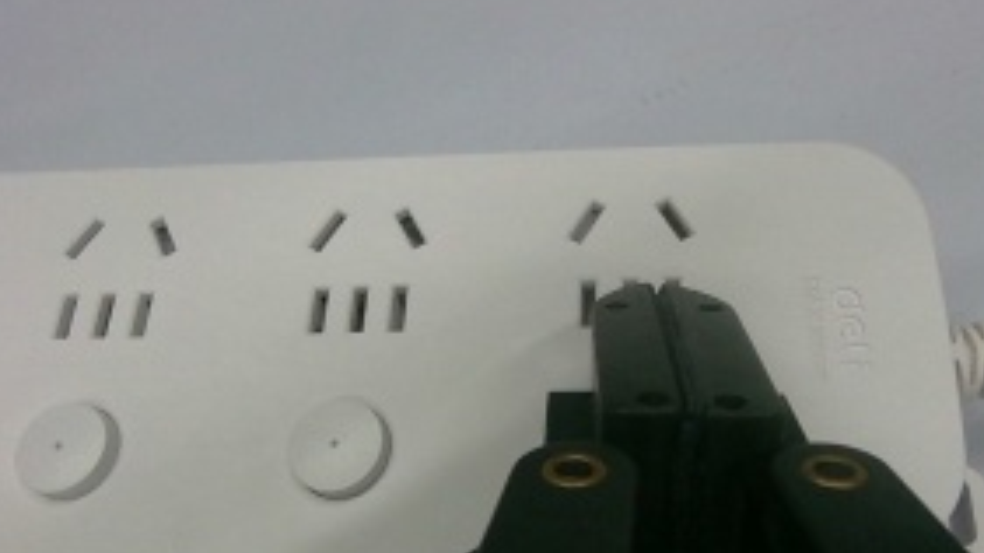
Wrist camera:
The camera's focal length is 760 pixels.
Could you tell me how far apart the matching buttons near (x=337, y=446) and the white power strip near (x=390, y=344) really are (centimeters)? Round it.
2 cm
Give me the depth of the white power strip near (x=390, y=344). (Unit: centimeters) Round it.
12 cm
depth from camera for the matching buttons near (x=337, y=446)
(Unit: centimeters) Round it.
11 cm
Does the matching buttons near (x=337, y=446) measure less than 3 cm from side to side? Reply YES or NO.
YES
